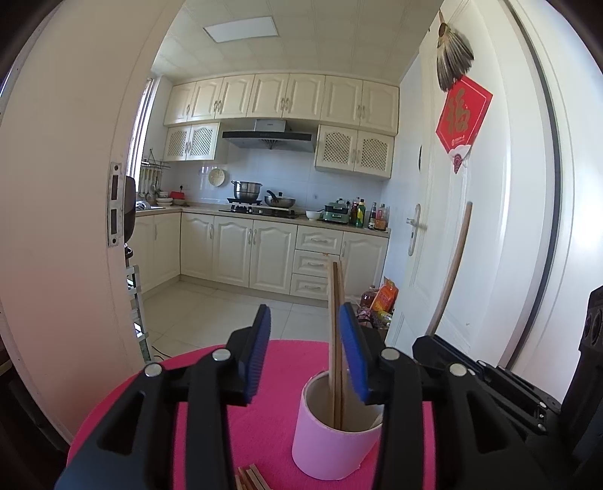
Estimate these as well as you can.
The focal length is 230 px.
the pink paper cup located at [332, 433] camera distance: 0.13 m
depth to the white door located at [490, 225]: 0.45 m
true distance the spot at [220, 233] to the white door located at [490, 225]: 2.11 m
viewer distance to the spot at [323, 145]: 2.09 m
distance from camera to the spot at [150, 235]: 1.69 m
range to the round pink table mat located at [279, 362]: 0.35 m
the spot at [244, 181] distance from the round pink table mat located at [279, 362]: 2.41 m
